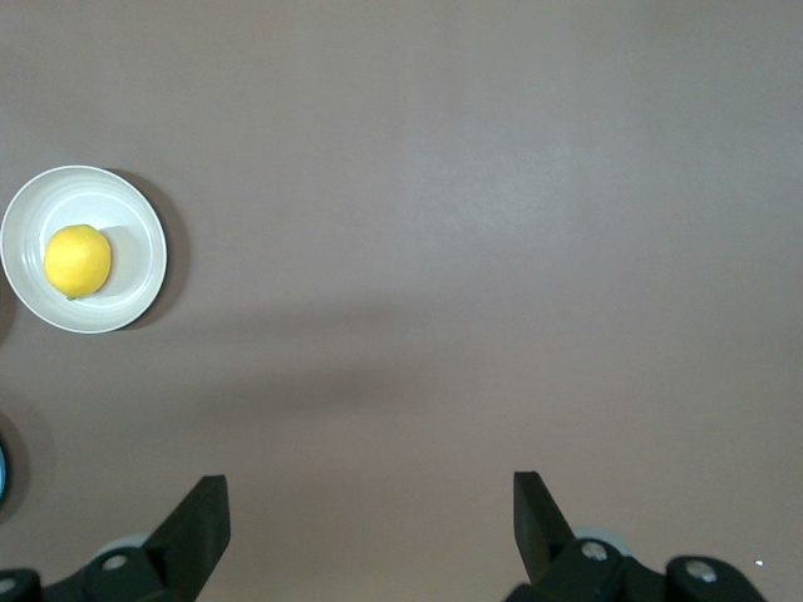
1. What would you say the width of the bright-yellow lemon at [78, 262] is?
1) 44mm 2) 133mm 3) 233mm 4) 76mm
4
2. How far off is the bright-yellow lemon at [78, 262] from whoever took this picture?
1) 337mm 2) 534mm
2
3. depth from camera for the beige-pink plate at [134, 232]
1) 322mm 2) 1894mm 3) 1049mm 4) 581mm
4
